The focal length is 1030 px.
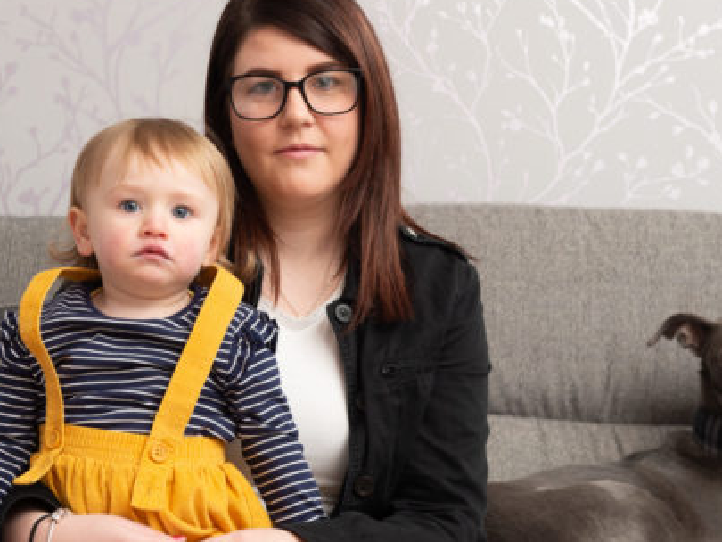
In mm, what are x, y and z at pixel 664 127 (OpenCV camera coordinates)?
(684, -324, 2321)

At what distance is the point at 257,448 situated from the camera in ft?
4.53

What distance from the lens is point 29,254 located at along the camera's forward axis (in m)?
2.04

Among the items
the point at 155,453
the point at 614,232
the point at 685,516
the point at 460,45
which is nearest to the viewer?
the point at 155,453

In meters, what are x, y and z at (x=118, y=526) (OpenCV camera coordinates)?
(-0.30, 0.31, 1.27)

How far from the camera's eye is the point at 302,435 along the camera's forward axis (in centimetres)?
149

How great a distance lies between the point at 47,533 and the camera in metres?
1.30

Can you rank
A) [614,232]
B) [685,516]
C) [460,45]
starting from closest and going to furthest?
[685,516]
[614,232]
[460,45]

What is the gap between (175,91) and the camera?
2.44 m

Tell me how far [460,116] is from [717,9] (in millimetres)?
613

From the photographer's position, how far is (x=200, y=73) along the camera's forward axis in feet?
8.01

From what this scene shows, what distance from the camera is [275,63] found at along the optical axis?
149 centimetres

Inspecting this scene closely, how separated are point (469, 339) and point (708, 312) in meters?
0.61

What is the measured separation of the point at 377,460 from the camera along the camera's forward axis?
1480 millimetres

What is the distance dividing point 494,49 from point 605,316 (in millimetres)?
737

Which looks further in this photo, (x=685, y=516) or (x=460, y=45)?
(x=460, y=45)

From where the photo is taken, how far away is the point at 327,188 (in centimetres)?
152

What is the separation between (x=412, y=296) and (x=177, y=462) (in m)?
0.43

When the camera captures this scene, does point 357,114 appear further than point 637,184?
No

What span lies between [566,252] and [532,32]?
0.61m

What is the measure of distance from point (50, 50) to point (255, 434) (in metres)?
1.44

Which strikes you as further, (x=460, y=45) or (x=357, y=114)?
(x=460, y=45)

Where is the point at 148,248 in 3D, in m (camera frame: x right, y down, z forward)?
(-0.28, -0.03, 1.36)
